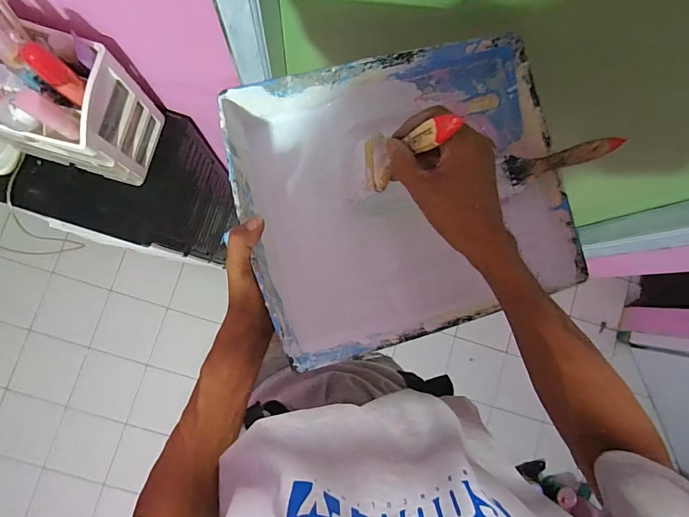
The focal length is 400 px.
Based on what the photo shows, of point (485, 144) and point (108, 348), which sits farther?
point (108, 348)

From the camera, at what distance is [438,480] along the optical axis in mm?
277

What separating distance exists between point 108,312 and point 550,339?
227.0 centimetres

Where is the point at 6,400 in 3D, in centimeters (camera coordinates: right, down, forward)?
(-171.8, 71.9, 203.1)

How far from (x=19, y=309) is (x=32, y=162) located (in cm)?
157.1

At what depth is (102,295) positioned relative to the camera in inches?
82.10

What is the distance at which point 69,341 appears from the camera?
207.3 cm

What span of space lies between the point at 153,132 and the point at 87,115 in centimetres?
23.5

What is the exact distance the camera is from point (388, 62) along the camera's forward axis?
0.430 m

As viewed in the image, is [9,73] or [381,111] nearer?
[381,111]

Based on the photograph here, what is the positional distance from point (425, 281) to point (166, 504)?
1.069 feet

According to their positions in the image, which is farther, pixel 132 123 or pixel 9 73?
pixel 132 123

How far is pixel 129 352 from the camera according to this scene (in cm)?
210.9

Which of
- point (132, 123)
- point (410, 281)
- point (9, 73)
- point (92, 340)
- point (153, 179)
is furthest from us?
point (92, 340)

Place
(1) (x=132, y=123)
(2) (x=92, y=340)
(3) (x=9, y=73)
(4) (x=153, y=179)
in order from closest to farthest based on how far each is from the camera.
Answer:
(3) (x=9, y=73) → (1) (x=132, y=123) → (4) (x=153, y=179) → (2) (x=92, y=340)

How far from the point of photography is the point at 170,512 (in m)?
0.352

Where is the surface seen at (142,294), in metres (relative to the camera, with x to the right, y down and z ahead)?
(-1.066, 0.190, 2.103)

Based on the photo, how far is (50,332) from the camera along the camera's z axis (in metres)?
2.057

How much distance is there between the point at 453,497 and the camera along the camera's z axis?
25.3 cm

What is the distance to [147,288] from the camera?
6.917 feet

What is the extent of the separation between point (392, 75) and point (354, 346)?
30.2cm

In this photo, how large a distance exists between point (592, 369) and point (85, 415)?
96.53 inches

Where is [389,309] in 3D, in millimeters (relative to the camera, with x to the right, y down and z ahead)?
(50, 57, 449)
